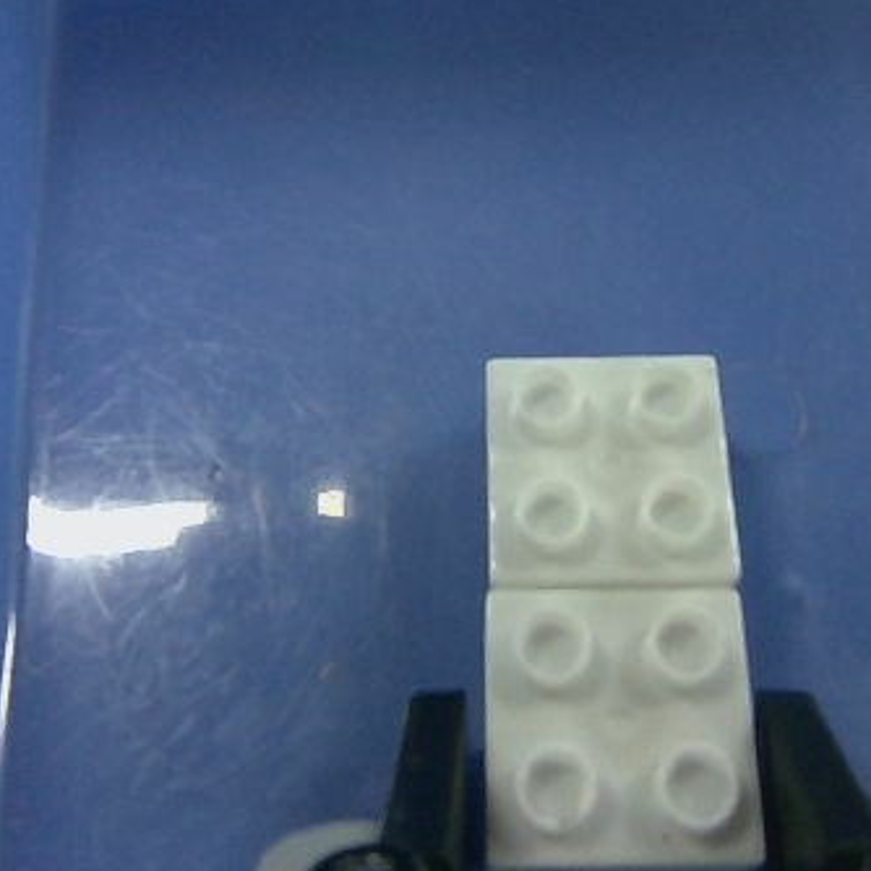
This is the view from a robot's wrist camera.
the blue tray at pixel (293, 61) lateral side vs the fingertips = left
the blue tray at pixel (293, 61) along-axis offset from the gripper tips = 6.9 cm
